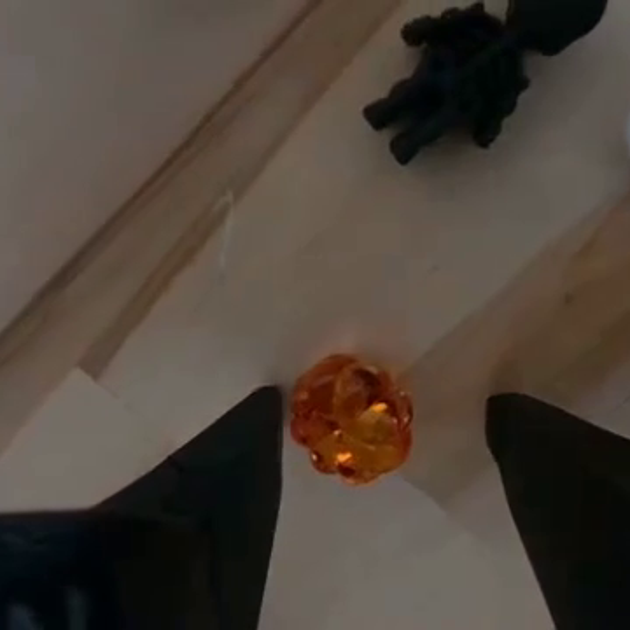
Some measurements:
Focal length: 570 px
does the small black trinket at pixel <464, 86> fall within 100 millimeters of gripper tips yes
